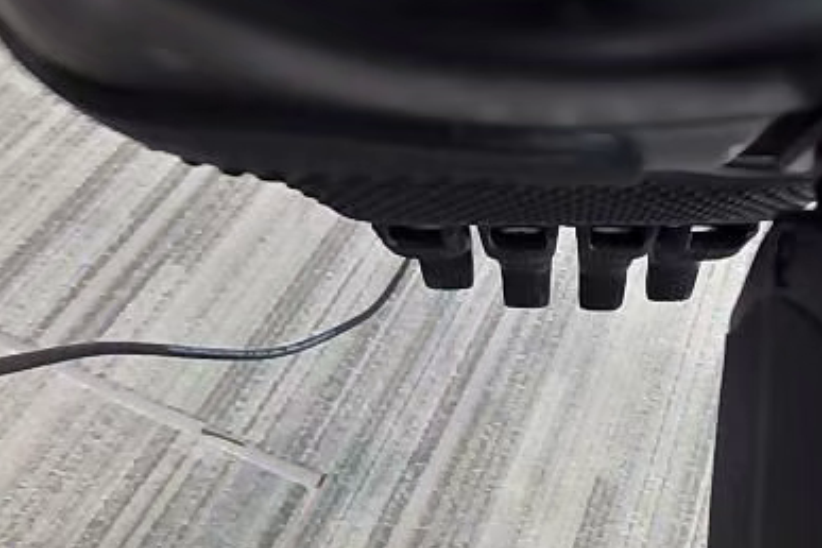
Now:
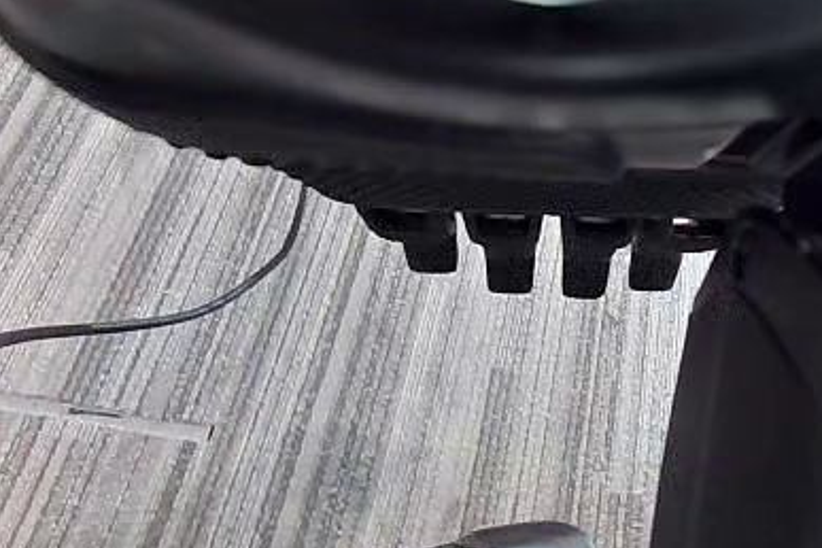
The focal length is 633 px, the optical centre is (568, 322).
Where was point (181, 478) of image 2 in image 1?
[285, 523]
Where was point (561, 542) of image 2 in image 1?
out of view
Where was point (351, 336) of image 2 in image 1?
[468, 412]
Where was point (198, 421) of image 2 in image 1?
[312, 467]
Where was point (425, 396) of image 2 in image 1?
[527, 491]
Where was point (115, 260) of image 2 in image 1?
[276, 293]
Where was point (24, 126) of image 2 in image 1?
hidden
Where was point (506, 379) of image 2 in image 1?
[613, 491]
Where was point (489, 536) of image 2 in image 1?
out of view
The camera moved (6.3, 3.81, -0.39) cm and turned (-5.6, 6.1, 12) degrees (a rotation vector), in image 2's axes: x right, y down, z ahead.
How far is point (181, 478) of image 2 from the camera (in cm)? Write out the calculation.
Match in image 1: (285, 523)
Lens distortion: small
Corrected for the turn = (285, 523) rotated by (5.6, -6.1, -12) degrees = (254, 527)
Disparity in x = 254 - 181 = 73 px
Pixels from centre = 254 - 568 = -314 px
Depth = (focal length * move right - pixels from centre * move ahead) / disparity = (633 * 6.3 - (-314) * (-0.39)) / 73 = (3987.9 - 122.46) / 73 = 3865.44 / 73 = 53.0 cm
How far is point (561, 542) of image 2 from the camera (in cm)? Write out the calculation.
Match in image 1: out of view, so can't triangulate
Estimated depth ~ 53.5 cm
